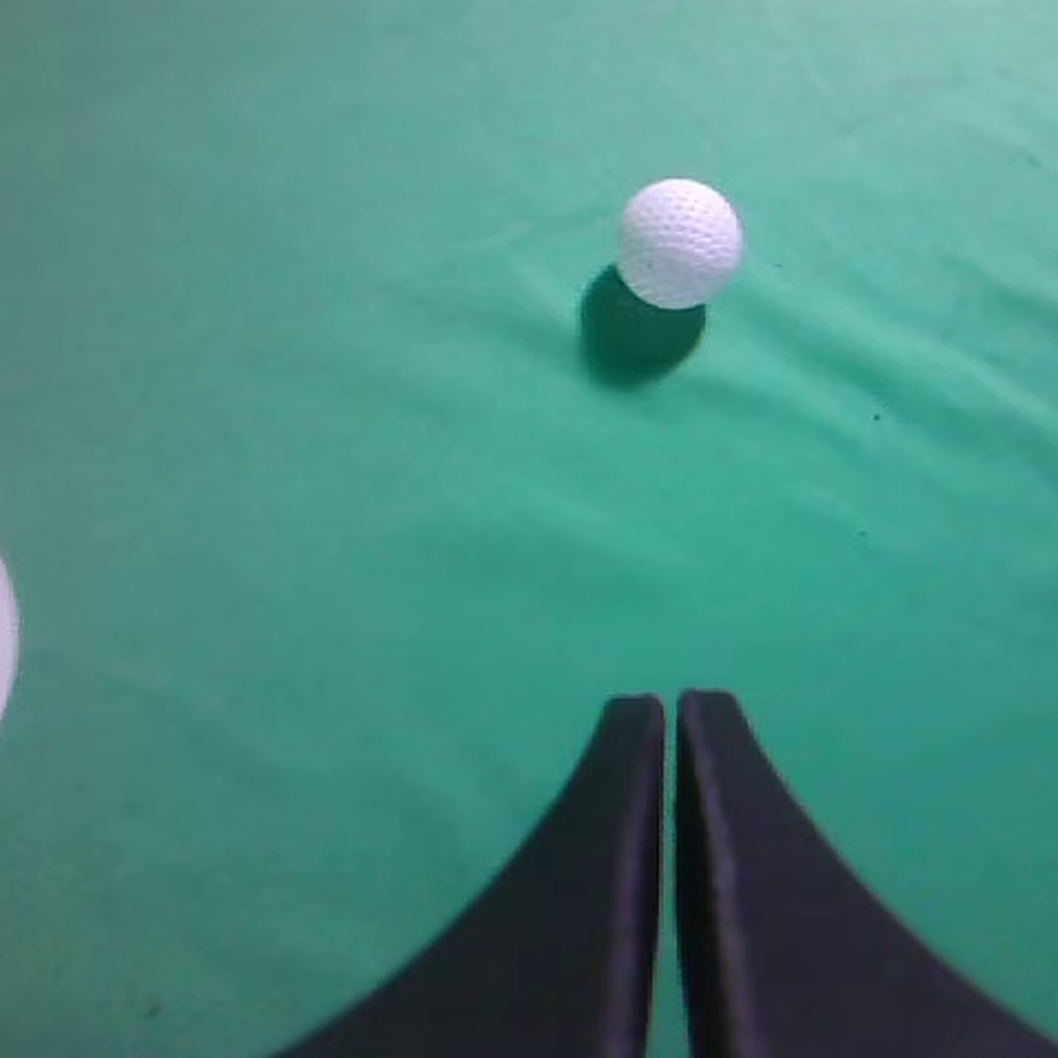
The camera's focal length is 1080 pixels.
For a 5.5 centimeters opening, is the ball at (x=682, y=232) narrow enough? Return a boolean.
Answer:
True
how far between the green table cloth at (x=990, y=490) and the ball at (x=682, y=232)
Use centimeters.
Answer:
~13.0 centimeters.
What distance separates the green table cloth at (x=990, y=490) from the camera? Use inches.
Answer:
~14.0 inches.
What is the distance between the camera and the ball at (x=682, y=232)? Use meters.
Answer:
~0.331 meters.
